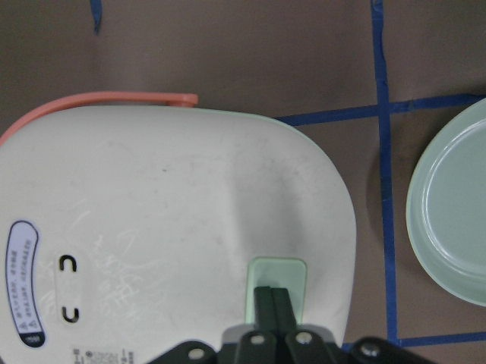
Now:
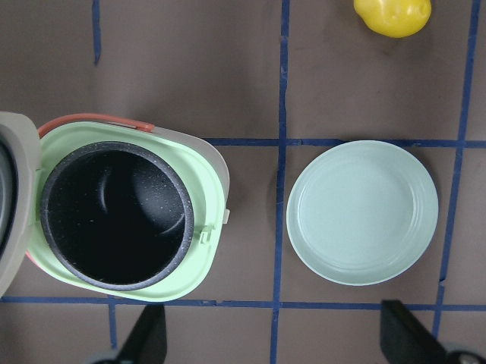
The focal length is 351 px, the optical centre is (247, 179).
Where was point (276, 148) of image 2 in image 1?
[376, 119]
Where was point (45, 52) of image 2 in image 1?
[23, 26]
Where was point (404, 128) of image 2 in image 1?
out of view
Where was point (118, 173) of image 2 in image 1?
hidden
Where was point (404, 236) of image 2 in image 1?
out of view
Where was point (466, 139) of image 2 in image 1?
out of view
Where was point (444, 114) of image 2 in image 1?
out of view
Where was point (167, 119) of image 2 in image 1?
[209, 98]
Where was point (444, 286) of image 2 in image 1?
out of view
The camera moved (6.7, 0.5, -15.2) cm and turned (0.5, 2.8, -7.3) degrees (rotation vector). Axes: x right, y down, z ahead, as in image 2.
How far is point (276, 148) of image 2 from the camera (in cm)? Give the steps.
Match in image 1: (376, 119)
Lens distortion: small
With the camera's turn undone = (376, 119) rotated by (-0.5, -2.8, 7.3) degrees = (363, 139)
Shift in x = 363 − 276 = 87 px
Pixels from centre = 363 − 247 = 116 px
Depth = (focal length × move right − pixels from centre × move ahead) / shift = (351 × 6.7 − 116 × (-15.2)) / 87 = (2351.7 − (-1763.2)) / 87 = 4114.9 / 87 = 47.3 cm
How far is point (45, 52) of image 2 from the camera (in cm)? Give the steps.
Match in image 1: (23, 26)
Lens distortion: small
With the camera's turn undone = (23, 26) rotated by (-0.5, -2.8, 7.3) degrees = (21, -4)
Shift in y = -4 − 52 = -56 px
Pixels from centre = -4 − 179 = -183 px
Depth = (focal length × move down − pixels from centre × move ahead) / shift = (351 × 0.5 − (-183) × (-15.2)) / (-56) = (175.5 − 2781.6) / (-56) = -2606.1 / (-56) = 46.5 cm
